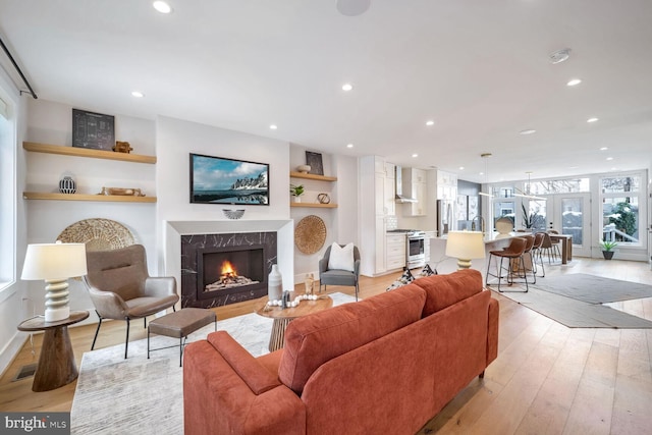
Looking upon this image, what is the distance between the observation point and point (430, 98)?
305 centimetres

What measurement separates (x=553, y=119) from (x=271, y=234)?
4.42 metres

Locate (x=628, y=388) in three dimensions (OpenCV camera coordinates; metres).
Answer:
(2.28, 1.29, 2.09)

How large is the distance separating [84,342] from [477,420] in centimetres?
369

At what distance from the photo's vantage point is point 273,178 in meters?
4.69

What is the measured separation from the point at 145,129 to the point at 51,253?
2.24m

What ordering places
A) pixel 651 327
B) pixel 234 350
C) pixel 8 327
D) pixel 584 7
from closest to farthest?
pixel 234 350 < pixel 584 7 < pixel 8 327 < pixel 651 327

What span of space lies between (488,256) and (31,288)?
6662 millimetres

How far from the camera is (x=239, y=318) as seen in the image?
141 inches

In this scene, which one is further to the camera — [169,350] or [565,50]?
[169,350]

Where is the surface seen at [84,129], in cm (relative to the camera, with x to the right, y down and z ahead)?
(-296, -107, 339)

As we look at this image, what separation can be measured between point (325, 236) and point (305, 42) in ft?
13.2

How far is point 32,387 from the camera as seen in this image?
7.04ft

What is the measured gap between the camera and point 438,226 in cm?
771

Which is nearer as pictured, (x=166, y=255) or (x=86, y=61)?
(x=86, y=61)

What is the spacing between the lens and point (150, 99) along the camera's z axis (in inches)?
123

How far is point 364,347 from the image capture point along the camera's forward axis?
124 centimetres

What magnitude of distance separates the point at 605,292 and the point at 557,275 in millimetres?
1453

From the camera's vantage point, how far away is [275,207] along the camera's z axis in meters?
4.73

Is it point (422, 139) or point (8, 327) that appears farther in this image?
point (422, 139)

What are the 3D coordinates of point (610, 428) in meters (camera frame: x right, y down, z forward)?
(1.74, 1.29, 1.69)

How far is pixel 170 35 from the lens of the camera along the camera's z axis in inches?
79.3

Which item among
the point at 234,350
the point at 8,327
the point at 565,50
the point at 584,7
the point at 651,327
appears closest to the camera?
the point at 234,350
